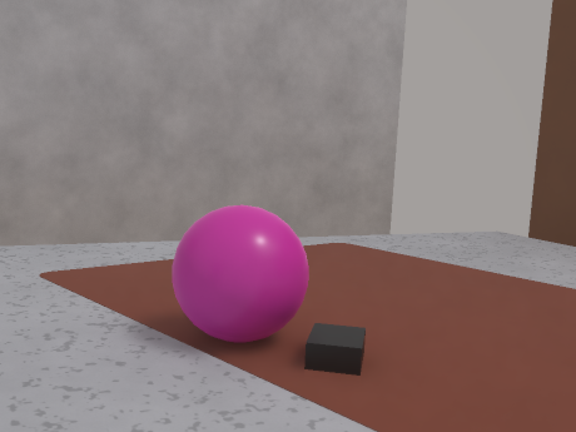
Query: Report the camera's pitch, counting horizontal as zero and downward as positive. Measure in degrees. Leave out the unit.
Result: 7
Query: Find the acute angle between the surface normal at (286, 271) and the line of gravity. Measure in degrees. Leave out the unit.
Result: 77
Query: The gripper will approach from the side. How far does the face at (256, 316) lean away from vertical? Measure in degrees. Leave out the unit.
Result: 24
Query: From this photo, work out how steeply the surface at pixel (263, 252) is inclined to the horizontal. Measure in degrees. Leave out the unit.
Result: 63
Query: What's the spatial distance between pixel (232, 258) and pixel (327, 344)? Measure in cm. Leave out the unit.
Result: 5.6
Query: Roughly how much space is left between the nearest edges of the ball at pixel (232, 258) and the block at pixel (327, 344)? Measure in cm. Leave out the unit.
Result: 1.0
